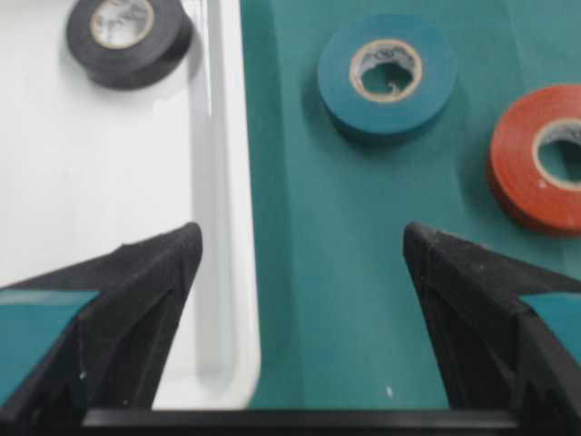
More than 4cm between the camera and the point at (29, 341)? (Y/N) Y.
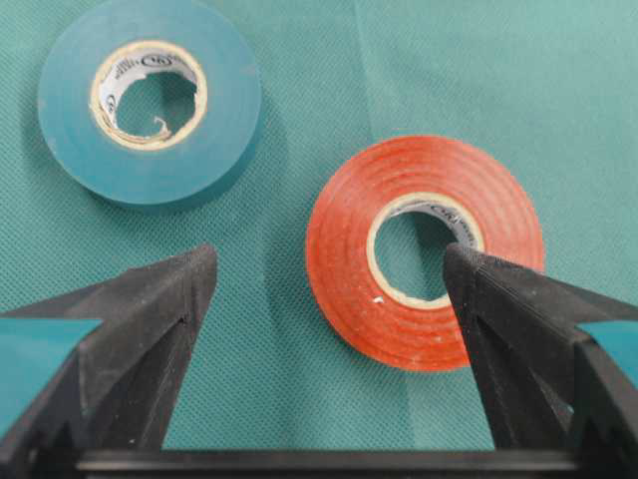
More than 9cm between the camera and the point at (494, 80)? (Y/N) Y.
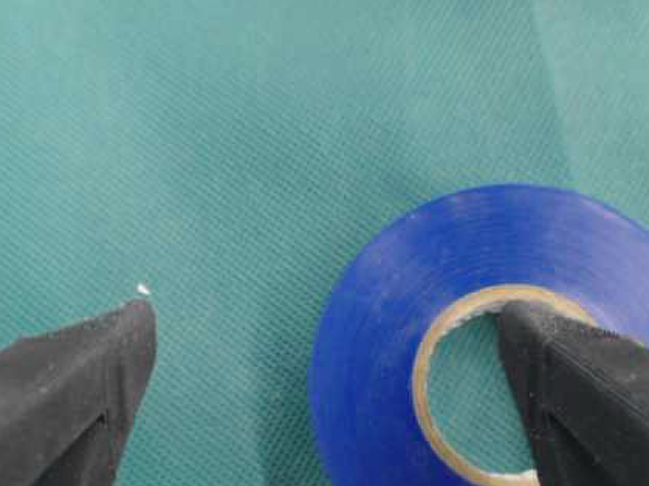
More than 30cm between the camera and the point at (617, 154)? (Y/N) N.
